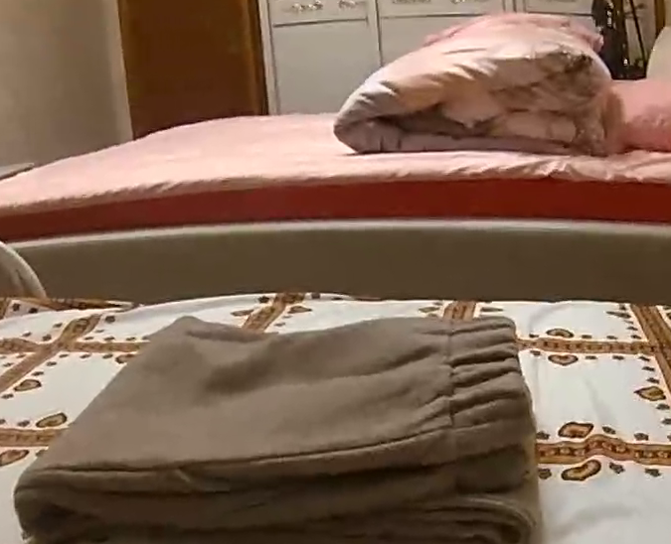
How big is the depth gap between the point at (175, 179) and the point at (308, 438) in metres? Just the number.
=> 1.08
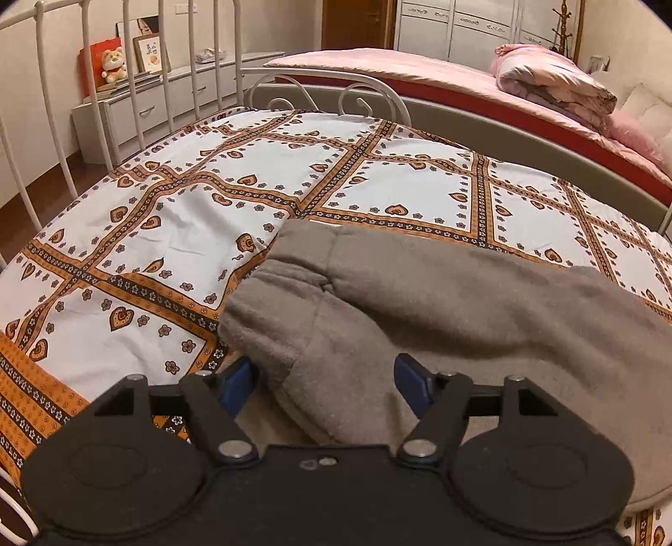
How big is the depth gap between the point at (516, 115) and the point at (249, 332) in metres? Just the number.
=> 0.69
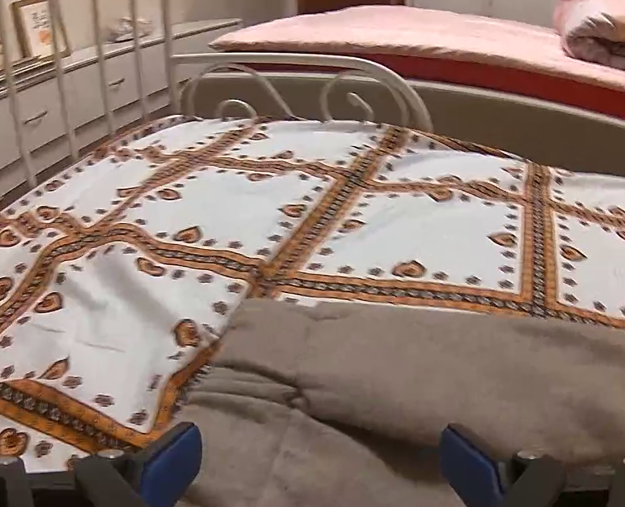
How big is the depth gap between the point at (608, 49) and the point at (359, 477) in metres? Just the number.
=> 0.88
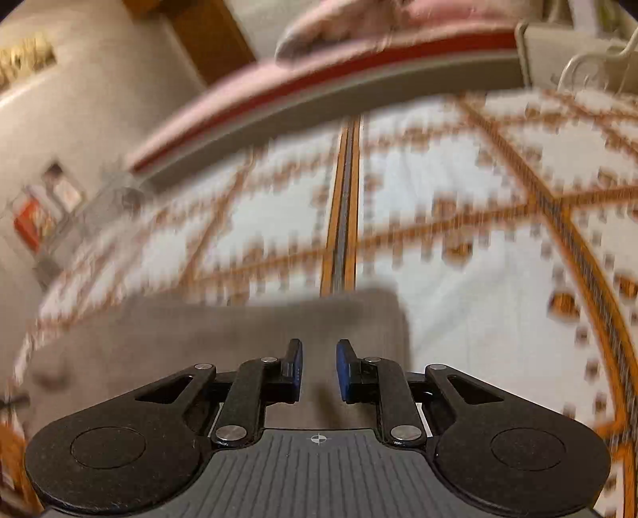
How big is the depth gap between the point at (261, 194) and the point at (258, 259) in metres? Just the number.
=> 0.10
